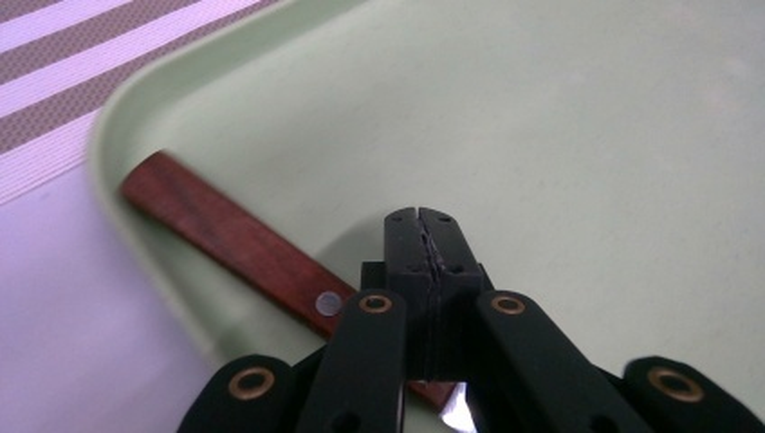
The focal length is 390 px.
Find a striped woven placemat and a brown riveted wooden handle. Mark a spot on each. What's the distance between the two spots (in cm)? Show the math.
Striped woven placemat: at (74, 42), depth ~ 12.8 cm
Brown riveted wooden handle: at (163, 188), depth ~ 10.3 cm
Gap in the image plane ~ 6.6 cm
Depth gap = 12.8 - 10.3 = 2.5 cm
Distance = sqrt(gap in the image plane**2 + depth gap**2) = sqrt(6.6**2 + 2.5**2) = 7.1 cm
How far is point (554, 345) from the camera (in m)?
0.06
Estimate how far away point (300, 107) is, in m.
0.13
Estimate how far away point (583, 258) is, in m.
0.12
